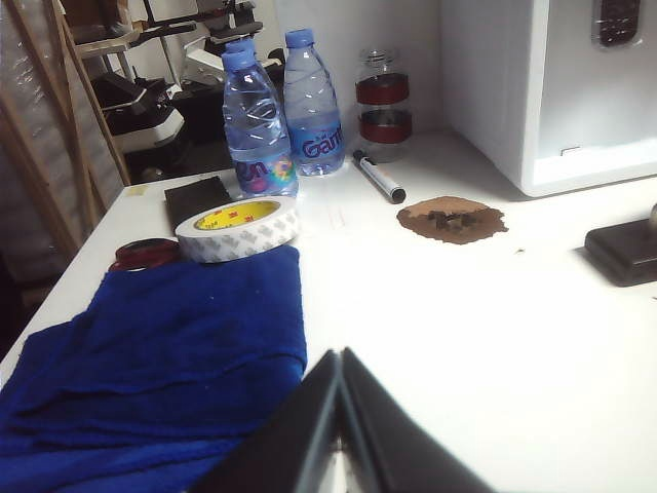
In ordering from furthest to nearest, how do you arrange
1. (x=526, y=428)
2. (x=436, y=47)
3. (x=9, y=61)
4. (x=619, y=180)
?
(x=9, y=61) → (x=436, y=47) → (x=619, y=180) → (x=526, y=428)

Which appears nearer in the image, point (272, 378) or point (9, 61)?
point (272, 378)

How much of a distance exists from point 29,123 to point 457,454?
1.875 metres

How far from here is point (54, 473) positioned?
26.7cm

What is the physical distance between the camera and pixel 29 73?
167.8 cm

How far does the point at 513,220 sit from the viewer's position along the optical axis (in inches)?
17.13

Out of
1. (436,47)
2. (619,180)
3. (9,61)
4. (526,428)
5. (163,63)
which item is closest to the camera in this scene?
(526,428)

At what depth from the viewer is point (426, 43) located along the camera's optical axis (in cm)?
60.6

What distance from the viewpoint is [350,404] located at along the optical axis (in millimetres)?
77

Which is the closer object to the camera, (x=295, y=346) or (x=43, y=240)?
(x=295, y=346)

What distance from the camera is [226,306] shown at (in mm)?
369

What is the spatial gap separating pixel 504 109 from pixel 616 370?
0.278 metres

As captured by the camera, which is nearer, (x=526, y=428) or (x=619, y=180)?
(x=526, y=428)

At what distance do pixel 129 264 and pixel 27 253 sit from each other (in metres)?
1.603

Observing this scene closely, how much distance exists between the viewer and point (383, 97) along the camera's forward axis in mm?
573

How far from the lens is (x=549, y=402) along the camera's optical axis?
10.67 inches

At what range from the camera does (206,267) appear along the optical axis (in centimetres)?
42.3

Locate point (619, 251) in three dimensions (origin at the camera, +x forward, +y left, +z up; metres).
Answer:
(0.335, -0.202, -0.002)

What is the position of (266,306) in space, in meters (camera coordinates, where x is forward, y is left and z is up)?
(0.363, 0.056, -0.046)

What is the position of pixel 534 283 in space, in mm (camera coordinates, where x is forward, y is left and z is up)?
(355, -150, -27)

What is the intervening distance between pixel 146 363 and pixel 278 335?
0.095m

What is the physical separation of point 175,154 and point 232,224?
2359 millimetres

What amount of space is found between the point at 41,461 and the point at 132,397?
59 mm
